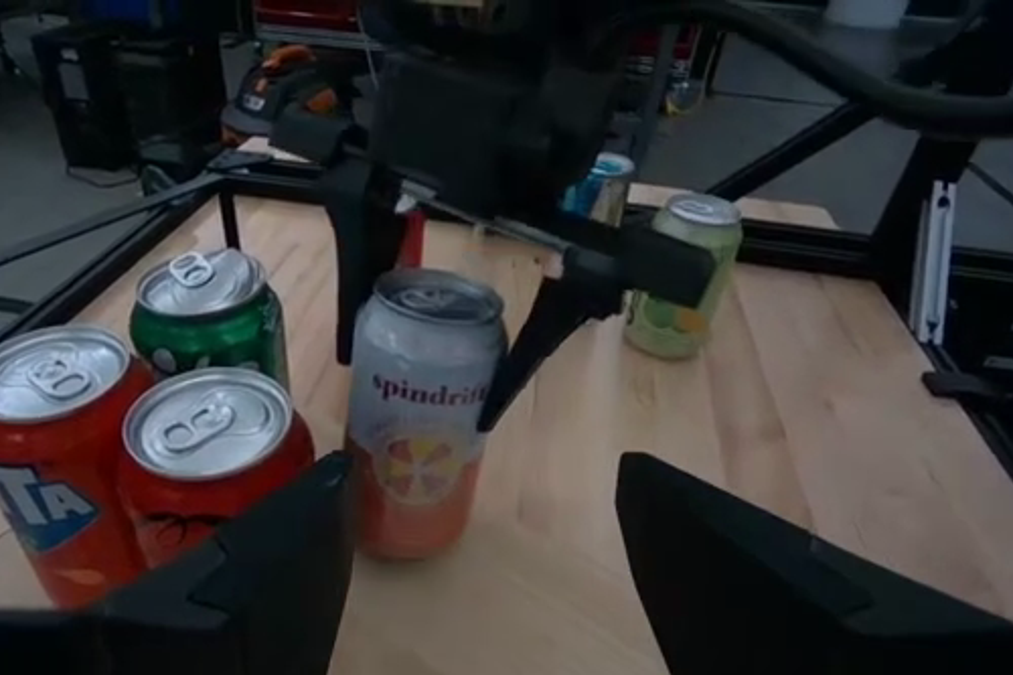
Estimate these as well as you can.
Suppose the pale orange-printed can at pixel (432, 333) got nudged directly away from the green can at pixel (207, 323). Would it move to the right or left in the image?
Answer:
right
Would cropping away the left half of this picture keep the green can at pixel (207, 323) in view?
Answer:
no
To guide a person at the camera from the pale orange-printed can at pixel (432, 333) to the red cylindrical aluminium can at pixel (215, 428), do I say go left or right?
Answer:
left
